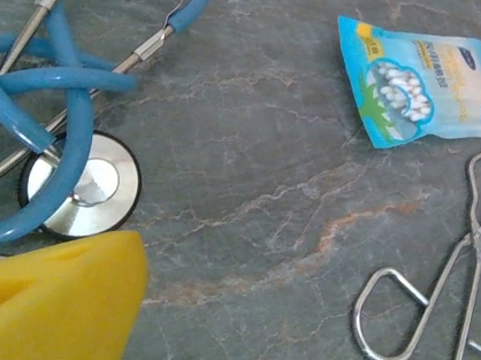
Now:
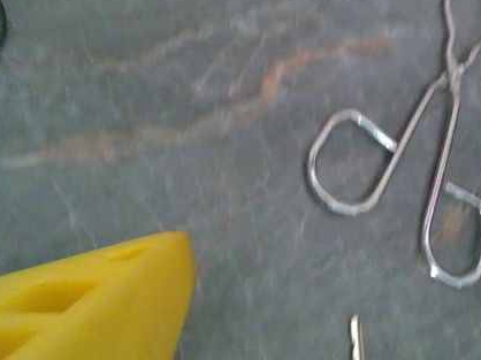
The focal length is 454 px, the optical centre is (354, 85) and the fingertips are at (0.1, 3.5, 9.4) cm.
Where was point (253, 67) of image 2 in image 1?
[314, 225]
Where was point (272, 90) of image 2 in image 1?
[327, 246]
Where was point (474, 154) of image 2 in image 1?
out of view
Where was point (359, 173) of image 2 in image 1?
[395, 326]
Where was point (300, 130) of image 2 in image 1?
[348, 283]
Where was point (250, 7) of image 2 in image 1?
[313, 172]
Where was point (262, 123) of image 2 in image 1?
[318, 276]
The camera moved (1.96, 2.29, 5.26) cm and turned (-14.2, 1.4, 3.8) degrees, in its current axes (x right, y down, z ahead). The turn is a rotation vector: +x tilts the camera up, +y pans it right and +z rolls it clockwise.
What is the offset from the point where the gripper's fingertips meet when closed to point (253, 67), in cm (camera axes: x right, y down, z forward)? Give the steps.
Match in image 1: (314, 225)
Lens distortion: small
Corrected for the turn = (314, 225) rotated by (14.2, -1.4, -3.8) degrees = (310, 111)
Parallax in x = 310 - 253 = 57 px
Pixels from centre = 310 - 354 = -44 px
Depth = (focal length * move right - pixels from centre * move ahead) / parallax = (454 * 1.96 - (-44) * 5.26) / 57 = (889.84 - (-231.44)) / 57 = 1121.28 / 57 = 19.7 cm
Right of the camera = (x - centre x) * depth / focal length = (253 - 354) * 19.7 / 454 = -4.4 cm
Down from the camera = (y - centre y) * depth / focal length = (67 - 85) * 19.7 / 454 = -0.8 cm
From the fingertips = (right, down, depth) - fingertips = (-4.4, -0.8, 19.7) - (0.1, 3.5, 9.4) = (-4.5, -4.3, 10.3) cm
Would closing now pinch that exact spot? no
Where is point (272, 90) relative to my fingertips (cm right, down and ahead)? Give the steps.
Match in image 1: (327, 246)
Lens distortion: small
Corrected for the turn = (327, 246) rotated by (14.2, -1.4, -3.8) degrees = (324, 129)
Parallax in x = 324 - 272 = 52 px
Pixels from centre = 324 - 354 = -30 px
Depth = (focal length * move right - pixels from centre * move ahead) / parallax = (454 * 1.96 - (-30) * 5.26) / 52 = (889.84 - (-157.8)) / 52 = 1047.64 / 52 = 20.1 cm
Right of the camera = (x - centre x) * depth / focal length = (272 - 354) * 20.1 / 454 = -3.6 cm
Down from the camera = (y - centre y) * depth / focal length = (90 - 85) * 20.1 / 454 = 0.2 cm
From the fingertips = (right, down, depth) - fingertips = (-3.6, 0.2, 20.1) - (0.1, 3.5, 9.4) = (-3.7, -3.3, 10.7) cm
Would closing now pinch that exact spot? no
